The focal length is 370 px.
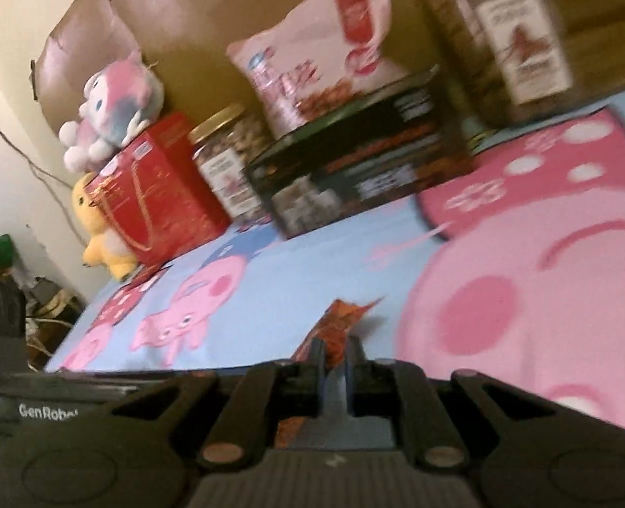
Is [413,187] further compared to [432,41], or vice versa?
[432,41]

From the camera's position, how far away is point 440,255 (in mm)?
213

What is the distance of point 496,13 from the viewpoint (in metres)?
0.239

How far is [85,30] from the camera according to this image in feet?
1.659

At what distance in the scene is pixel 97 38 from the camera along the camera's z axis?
1.685ft

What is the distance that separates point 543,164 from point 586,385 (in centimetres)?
17.6

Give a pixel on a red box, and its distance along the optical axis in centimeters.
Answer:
(158, 191), 50.8 centimeters

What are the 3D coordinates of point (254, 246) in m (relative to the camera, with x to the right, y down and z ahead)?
(-0.064, -0.008, 0.406)

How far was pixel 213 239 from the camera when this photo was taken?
0.543m

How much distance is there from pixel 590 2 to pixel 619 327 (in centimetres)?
32.4

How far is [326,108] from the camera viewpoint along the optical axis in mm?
416

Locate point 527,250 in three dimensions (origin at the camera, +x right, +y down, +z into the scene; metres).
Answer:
(0.112, -0.002, 0.172)

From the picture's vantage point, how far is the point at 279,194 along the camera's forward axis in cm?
34.1

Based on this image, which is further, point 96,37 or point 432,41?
point 96,37

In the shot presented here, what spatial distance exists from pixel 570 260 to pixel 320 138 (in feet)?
0.702

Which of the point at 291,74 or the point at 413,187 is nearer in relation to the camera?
the point at 413,187

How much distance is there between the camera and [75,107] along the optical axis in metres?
0.610

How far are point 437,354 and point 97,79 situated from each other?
61.5 centimetres
